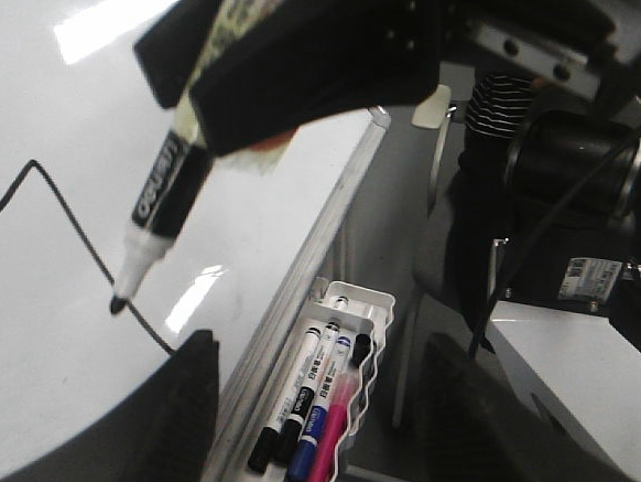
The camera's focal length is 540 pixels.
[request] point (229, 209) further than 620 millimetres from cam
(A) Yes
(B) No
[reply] B
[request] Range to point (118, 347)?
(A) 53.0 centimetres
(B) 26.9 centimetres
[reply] B
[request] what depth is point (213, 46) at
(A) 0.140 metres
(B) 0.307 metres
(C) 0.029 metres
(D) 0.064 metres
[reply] A
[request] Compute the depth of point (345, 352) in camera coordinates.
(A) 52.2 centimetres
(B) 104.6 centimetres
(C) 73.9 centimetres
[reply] A
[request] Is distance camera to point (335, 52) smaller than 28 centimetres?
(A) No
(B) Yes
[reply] B
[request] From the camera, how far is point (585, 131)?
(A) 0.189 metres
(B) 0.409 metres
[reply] B
